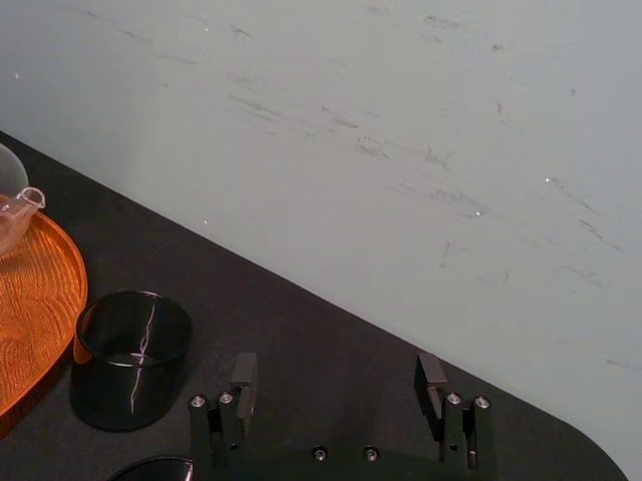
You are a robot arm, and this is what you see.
[request] Depth estimate for the spot at pixel (74, 301), please. [cm] Reply in plain English.
[reply] Depth: 30.9 centimeters.
[request] From this vantage point, how far off is the spot at pixel (605, 95) in cm? Reply in plain English.
[reply] It's 31.6 centimeters away.
[request] which is deeper the spot at pixel (300, 172) or the spot at pixel (607, 26)
Reply in plain English.
[reply] It's the spot at pixel (300, 172).
